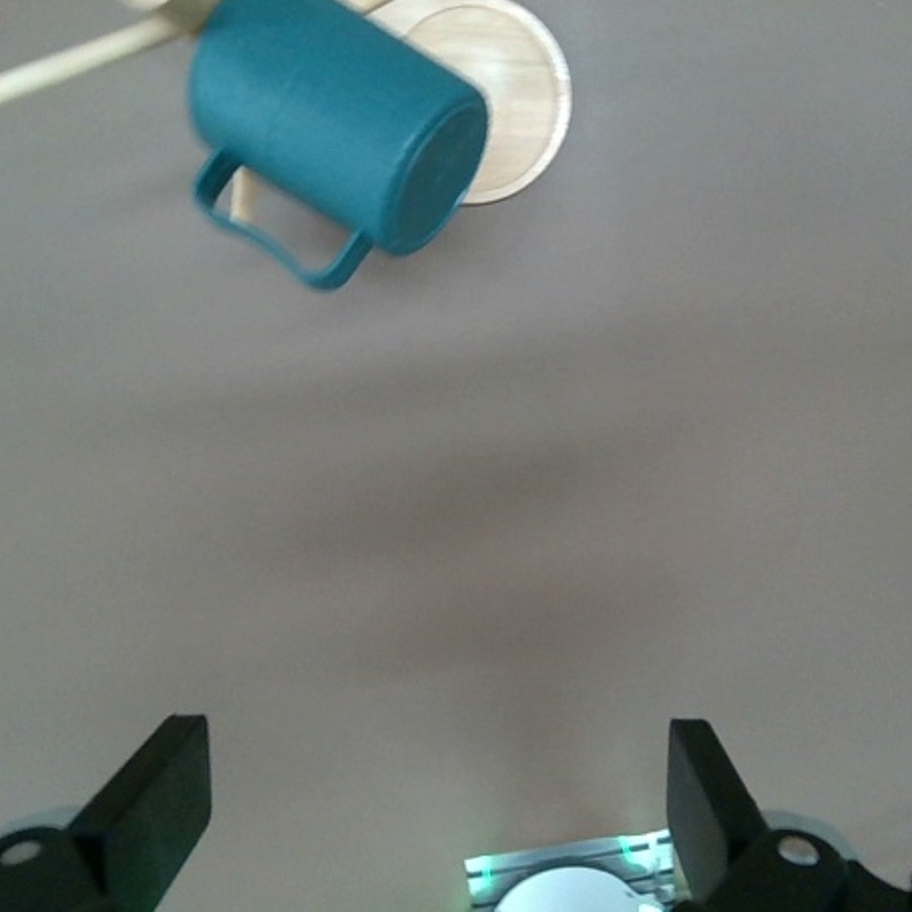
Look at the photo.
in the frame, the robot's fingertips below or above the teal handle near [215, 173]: below
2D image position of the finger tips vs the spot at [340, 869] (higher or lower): higher
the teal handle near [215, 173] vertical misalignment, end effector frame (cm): up: 16.3
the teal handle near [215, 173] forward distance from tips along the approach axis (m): 0.194
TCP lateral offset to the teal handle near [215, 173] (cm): left: 11.3
